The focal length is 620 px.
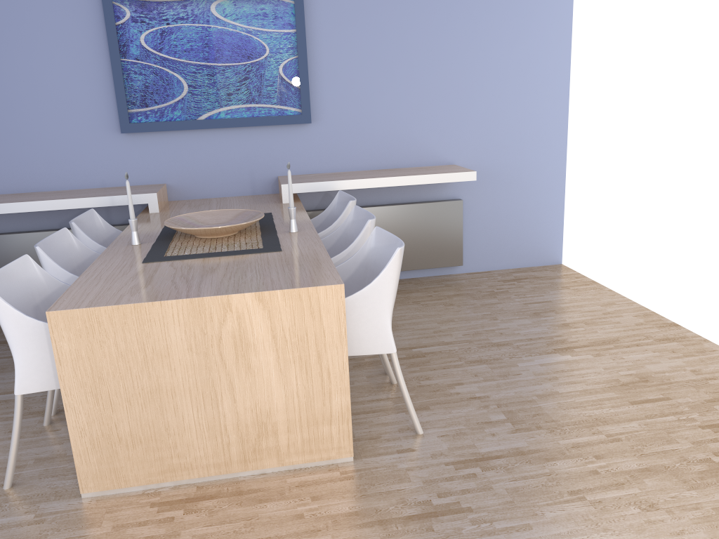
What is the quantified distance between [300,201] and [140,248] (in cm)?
134

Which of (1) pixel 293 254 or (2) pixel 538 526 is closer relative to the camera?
(2) pixel 538 526

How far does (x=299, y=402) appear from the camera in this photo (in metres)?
2.31

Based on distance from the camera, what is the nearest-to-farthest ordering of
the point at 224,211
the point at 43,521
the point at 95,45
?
the point at 43,521, the point at 224,211, the point at 95,45

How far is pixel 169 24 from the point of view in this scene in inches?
156

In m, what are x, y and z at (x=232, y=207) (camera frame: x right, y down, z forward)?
(-0.80, -0.39, 3.93)

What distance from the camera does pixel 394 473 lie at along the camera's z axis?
91.3 inches

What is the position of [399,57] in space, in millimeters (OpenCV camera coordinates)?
(275, -1470, 4323)

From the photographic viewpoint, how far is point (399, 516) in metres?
2.08

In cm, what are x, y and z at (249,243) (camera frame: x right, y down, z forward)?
(-51, -12, 291)

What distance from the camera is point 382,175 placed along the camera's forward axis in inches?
163

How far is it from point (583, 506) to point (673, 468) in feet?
1.45

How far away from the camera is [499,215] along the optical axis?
4751 millimetres

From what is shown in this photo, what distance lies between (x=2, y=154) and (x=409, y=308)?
2837 millimetres

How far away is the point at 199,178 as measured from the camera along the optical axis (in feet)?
14.1

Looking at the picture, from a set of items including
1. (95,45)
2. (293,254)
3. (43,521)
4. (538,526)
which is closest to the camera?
(538,526)

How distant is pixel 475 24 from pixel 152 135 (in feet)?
7.72

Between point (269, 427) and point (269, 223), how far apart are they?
1.33m

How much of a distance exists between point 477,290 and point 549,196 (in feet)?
3.37

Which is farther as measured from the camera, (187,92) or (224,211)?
(187,92)

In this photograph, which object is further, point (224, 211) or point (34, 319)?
point (224, 211)

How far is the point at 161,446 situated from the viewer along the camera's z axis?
7.41 ft

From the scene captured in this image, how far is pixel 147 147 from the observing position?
4.20 meters
